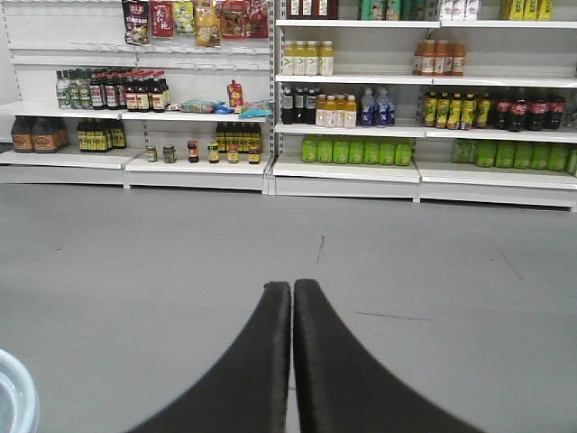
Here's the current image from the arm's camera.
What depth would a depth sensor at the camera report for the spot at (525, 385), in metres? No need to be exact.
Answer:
1.4 metres.
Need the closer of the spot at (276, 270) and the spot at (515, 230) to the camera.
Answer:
The spot at (276, 270).
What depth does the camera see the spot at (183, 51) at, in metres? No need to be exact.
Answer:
2.9 metres.
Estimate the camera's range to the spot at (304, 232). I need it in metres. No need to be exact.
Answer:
2.3 metres.
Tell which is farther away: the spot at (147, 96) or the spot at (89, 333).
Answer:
The spot at (147, 96).
